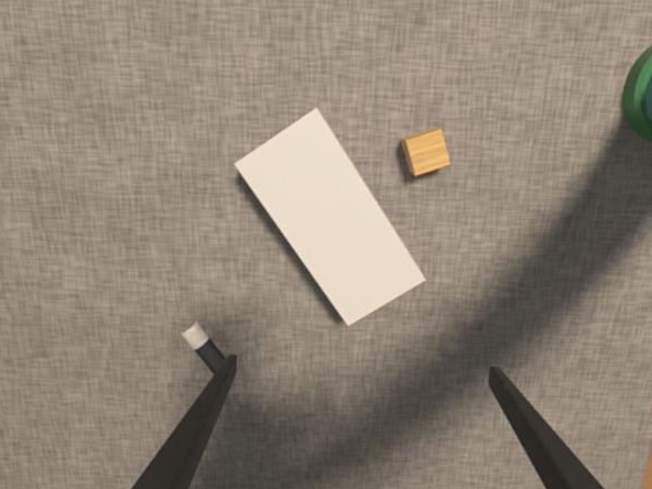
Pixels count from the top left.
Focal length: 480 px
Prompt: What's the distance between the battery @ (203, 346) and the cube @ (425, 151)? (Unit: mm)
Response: 269 mm.

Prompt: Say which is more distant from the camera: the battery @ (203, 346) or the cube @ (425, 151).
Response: The battery.

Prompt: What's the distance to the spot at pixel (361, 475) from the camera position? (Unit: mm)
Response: 515 mm.

